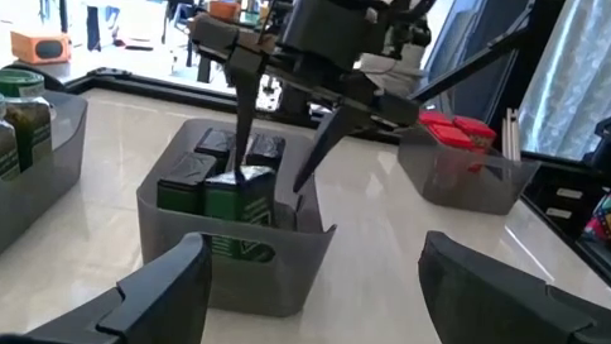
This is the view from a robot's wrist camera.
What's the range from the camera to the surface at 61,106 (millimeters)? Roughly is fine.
449
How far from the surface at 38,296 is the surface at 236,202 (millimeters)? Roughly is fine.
177
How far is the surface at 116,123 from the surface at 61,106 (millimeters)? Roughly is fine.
242
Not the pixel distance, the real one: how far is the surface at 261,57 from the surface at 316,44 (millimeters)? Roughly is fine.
40
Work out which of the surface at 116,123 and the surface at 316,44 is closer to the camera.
surface at 316,44
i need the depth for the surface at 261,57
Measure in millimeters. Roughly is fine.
294
